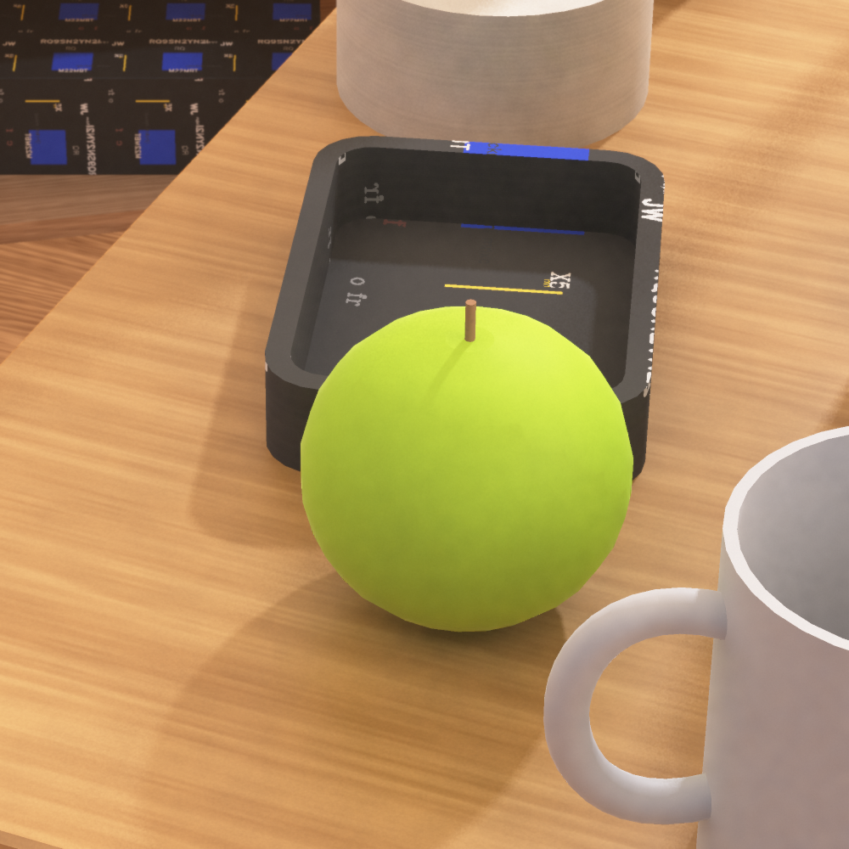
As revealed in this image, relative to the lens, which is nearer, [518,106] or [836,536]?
[836,536]

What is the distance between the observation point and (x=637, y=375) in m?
0.842

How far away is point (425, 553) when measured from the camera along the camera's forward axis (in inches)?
29.72

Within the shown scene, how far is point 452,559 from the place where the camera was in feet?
2.474

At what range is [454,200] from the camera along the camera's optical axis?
0.946 m

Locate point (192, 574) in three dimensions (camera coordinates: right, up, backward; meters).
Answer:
(-0.058, -0.037, -0.813)

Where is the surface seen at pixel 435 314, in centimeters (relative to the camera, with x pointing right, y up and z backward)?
(0.3, 2.6, -78.0)

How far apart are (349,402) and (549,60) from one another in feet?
0.781

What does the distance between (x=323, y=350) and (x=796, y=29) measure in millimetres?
250

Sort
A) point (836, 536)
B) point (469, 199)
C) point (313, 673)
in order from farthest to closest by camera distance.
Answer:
point (469, 199), point (313, 673), point (836, 536)

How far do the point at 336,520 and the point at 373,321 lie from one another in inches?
5.87

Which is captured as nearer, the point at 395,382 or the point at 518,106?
the point at 395,382

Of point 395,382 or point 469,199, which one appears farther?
point 469,199

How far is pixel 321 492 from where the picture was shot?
2.521 ft

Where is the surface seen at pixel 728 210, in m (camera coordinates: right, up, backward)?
(0.090, 0.063, -0.965)

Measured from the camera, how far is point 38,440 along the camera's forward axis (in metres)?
0.860

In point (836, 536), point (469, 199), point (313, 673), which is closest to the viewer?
point (836, 536)

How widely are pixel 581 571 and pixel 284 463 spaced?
0.111m

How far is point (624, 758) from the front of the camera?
0.757m

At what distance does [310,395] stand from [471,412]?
0.093 metres

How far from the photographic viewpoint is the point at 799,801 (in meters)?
0.676

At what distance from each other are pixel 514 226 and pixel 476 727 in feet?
0.736

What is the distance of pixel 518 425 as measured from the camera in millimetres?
752
